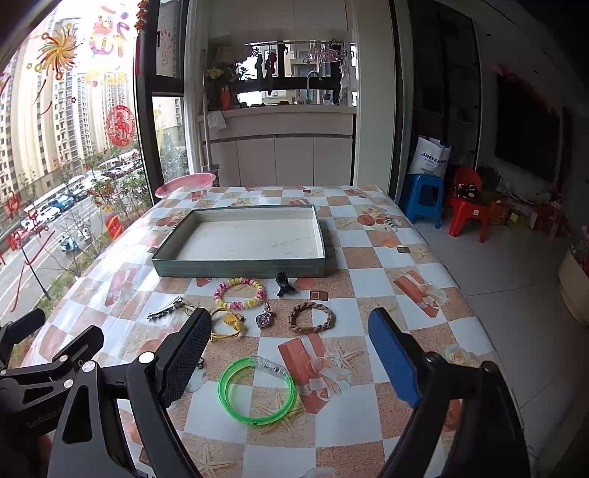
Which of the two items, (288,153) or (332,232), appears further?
(288,153)

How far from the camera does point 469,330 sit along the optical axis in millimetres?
225

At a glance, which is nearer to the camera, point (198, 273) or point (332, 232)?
point (198, 273)

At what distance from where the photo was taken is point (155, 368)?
0.218ft

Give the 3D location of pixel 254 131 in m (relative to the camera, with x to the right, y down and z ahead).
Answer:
(-0.252, -0.877, 1.484)

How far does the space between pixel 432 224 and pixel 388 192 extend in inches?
22.76

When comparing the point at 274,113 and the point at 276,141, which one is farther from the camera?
the point at 276,141

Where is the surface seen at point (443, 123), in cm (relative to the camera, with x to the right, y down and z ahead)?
(139.0, -114.7, 143.5)

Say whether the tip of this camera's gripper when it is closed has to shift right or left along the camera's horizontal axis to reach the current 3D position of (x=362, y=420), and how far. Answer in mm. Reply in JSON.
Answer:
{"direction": "right", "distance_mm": 70}

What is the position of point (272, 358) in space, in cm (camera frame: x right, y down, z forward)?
(-1.8, 12.1, 23.4)

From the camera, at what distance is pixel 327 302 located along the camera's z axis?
11.98 inches

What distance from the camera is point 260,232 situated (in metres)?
0.463

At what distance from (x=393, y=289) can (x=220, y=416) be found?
0.289 meters

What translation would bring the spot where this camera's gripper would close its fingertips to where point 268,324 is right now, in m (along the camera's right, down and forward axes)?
(-0.026, 0.056, 0.145)

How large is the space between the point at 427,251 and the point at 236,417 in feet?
1.368

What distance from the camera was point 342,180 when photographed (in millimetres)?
1671

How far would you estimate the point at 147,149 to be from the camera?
1109 millimetres

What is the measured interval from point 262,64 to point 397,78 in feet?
3.617

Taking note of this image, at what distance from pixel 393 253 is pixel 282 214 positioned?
0.845 feet

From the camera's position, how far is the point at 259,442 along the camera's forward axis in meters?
0.152

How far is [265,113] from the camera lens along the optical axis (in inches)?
54.79

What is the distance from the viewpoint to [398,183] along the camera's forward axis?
150.3cm

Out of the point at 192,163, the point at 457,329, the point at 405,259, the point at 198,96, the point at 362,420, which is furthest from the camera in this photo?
the point at 192,163

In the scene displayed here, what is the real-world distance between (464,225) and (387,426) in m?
2.135

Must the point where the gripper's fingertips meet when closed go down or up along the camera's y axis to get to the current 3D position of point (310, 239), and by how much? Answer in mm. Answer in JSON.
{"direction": "up", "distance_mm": 59}

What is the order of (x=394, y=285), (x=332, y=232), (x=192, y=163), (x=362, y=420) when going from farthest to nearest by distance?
1. (x=192, y=163)
2. (x=332, y=232)
3. (x=394, y=285)
4. (x=362, y=420)

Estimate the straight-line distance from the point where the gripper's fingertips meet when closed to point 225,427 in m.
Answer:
0.150
